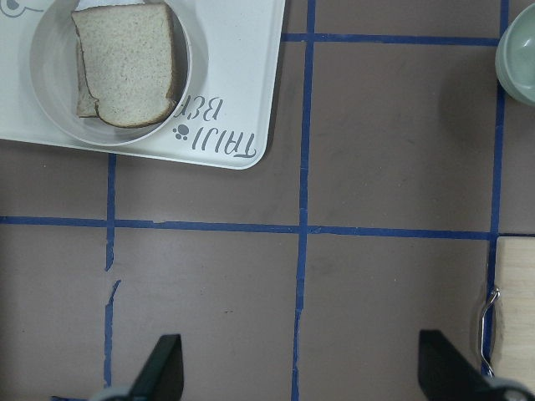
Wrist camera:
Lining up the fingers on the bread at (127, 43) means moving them 18 centimetres to the left and 21 centimetres up.
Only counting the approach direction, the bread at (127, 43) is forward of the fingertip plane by 32 centimetres.
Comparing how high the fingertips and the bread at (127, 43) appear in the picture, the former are lower.
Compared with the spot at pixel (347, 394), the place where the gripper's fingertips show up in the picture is higher.
